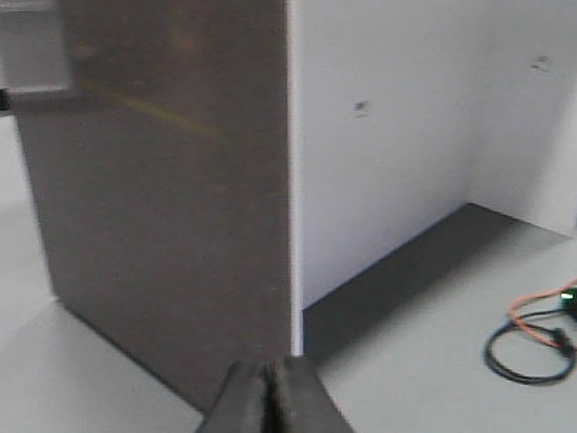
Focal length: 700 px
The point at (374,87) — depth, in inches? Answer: I'd say 60.7 in.
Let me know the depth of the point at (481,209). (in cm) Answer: Somewhere near 205.6 cm.
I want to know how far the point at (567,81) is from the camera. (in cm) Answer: I'd say 180.9 cm.
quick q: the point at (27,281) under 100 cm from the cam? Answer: No
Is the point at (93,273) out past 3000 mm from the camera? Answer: No
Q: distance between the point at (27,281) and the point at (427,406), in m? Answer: approx 0.997 m
